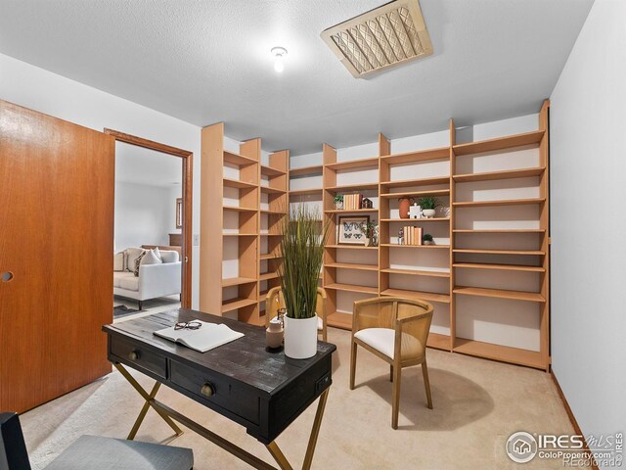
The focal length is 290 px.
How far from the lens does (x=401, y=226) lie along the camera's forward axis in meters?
3.69

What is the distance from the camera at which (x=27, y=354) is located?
2016 mm

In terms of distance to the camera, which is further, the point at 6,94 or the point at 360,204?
the point at 360,204

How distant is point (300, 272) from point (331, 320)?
2940mm

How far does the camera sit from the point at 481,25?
68.1 inches

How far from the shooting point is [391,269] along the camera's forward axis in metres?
3.54

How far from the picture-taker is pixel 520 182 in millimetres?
3041

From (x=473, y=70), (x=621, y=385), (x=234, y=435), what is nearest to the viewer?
(x=621, y=385)

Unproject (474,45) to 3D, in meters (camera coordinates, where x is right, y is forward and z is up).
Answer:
(1.07, 1.90, 1.26)

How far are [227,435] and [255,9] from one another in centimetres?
255

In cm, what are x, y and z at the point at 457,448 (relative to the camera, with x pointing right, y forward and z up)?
(85, 170, -126)

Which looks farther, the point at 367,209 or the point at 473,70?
the point at 367,209

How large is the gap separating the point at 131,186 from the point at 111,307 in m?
4.54

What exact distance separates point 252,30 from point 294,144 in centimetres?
229

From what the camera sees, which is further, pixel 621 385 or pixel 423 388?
pixel 423 388

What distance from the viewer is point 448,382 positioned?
244 centimetres

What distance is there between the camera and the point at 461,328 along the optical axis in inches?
131

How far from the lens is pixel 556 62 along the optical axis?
207 centimetres

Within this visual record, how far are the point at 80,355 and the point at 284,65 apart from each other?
2784 mm

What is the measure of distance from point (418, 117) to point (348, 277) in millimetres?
2224

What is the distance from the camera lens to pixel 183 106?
9.36ft

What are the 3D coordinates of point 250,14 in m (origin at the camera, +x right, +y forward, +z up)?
(-0.36, 1.66, 1.28)

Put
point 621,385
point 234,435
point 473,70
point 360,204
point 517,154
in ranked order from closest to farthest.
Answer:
point 621,385 < point 234,435 < point 473,70 < point 517,154 < point 360,204
